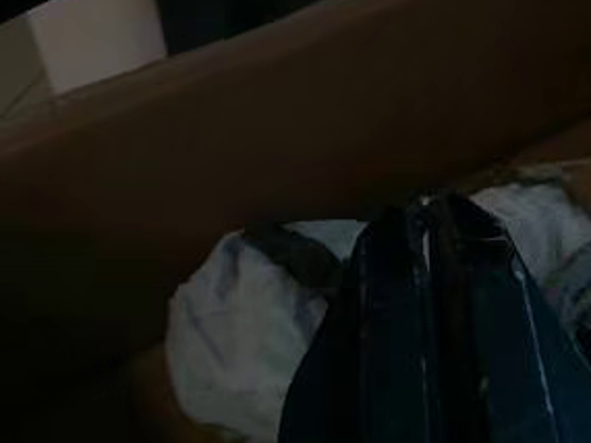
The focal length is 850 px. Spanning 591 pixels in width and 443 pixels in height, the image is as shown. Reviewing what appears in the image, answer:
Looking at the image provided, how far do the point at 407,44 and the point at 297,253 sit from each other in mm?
127

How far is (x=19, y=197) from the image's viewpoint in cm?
37.2

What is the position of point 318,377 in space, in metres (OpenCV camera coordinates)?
(0.002, 0.014, 0.078)

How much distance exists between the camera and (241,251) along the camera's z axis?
1.304 ft

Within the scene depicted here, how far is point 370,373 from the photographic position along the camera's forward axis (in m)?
0.075

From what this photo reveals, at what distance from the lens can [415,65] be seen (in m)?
0.449

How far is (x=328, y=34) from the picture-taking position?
1.321ft

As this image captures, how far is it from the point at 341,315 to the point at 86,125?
30.1cm

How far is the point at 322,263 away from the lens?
393 millimetres

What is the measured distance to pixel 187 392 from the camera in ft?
1.227

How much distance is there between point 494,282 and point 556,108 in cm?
50.3

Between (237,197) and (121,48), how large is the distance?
0.377 metres

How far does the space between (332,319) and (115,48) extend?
2.378 feet

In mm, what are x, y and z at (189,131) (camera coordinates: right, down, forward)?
(-48, -42, 396)

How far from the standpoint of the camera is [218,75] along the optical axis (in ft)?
1.260

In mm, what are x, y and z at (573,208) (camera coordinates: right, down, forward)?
(143, -7, 429)

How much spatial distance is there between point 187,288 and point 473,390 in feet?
1.074

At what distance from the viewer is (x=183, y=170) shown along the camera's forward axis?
16.17 inches
